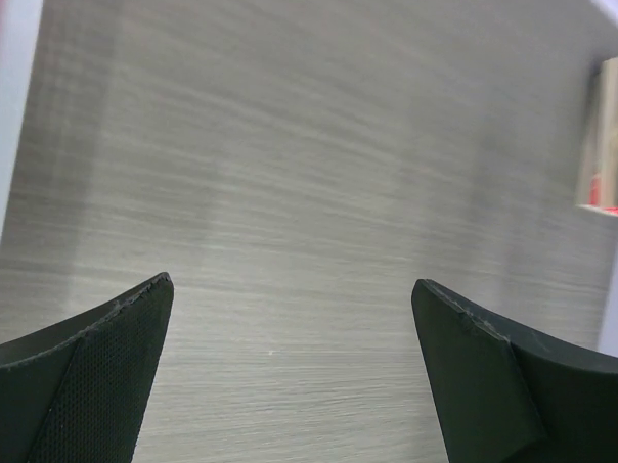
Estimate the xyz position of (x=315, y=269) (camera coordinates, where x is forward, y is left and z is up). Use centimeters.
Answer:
(38.0, -0.6, -3.6)

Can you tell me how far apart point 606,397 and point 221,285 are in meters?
0.301

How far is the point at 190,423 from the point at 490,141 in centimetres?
44.9

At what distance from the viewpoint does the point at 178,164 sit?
0.308 meters

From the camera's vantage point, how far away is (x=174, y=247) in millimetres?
312

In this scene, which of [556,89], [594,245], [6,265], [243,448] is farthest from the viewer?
[594,245]

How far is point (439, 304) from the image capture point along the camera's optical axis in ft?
0.401

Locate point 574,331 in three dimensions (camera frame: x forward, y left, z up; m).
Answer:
(0.640, -0.426, -0.161)

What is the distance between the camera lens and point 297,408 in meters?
0.385

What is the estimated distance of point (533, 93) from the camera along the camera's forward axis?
52.6 cm

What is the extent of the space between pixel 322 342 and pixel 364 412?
0.340 ft

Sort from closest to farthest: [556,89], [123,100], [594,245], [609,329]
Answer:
1. [123,100]
2. [556,89]
3. [594,245]
4. [609,329]

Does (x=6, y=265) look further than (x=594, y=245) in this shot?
No

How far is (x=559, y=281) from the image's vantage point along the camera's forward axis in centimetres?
60.1

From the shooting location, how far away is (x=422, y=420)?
0.476 meters

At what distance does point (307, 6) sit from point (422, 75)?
0.476 feet

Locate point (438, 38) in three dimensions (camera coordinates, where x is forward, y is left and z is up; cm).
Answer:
(43.1, -13.9, 20.8)

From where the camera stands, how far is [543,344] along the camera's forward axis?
84 millimetres

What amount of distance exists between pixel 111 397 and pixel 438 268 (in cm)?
41.7

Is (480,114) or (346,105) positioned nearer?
(346,105)

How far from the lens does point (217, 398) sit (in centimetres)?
34.2

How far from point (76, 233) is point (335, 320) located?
9.42 inches
